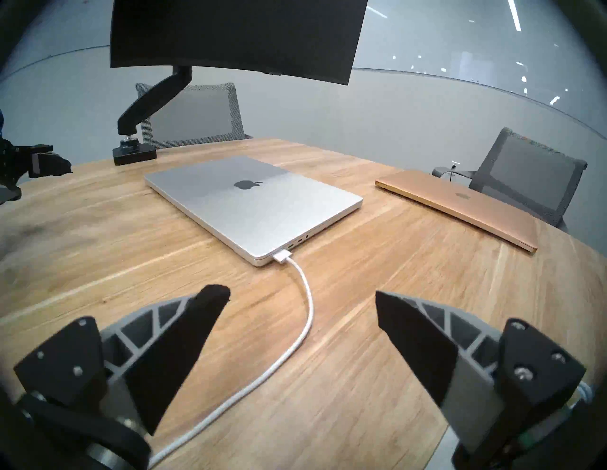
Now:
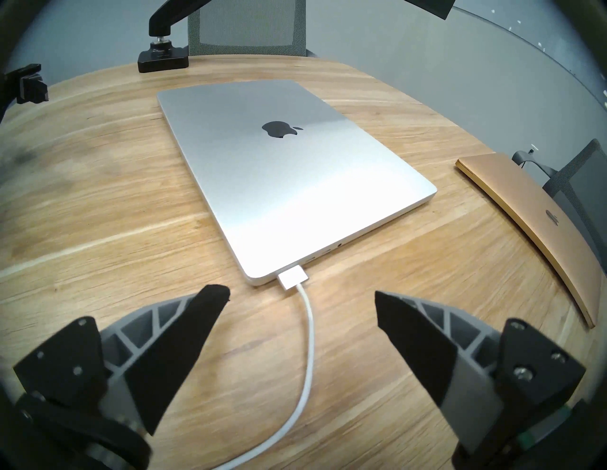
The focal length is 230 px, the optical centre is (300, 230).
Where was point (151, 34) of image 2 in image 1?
[120, 133]
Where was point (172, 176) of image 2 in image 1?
[178, 223]
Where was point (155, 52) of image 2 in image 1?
[125, 148]
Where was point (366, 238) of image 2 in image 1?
[323, 232]
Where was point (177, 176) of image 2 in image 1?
[182, 222]
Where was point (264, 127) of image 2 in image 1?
[235, 185]
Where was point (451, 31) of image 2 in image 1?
[359, 89]
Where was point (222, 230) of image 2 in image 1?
[229, 239]
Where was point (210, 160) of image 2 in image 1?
[205, 207]
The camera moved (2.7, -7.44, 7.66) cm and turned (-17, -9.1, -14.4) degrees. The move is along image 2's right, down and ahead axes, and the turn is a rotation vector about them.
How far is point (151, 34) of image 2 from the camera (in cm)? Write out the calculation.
Same point in image 1: (120, 133)
Lens distortion: too large to triangulate
Depth ≈ 36.7 cm
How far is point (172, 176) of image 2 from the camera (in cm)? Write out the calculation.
Same point in image 1: (178, 223)
Lens distortion: small
With the camera's turn undone = (178, 223) rotated by (17, 9.1, 14.4) degrees = (229, 129)
Parallax in x = 229 - 172 = 57 px
Pixels from centre = 229 - 300 = -71 px
Depth = (focal length · move right - pixels from centre · move ahead) / parallax = (230 · 2.7 - (-71) · 7.66) / 57 = (621 - (-543.86)) / 57 = 1164.86 / 57 = 20.4 cm
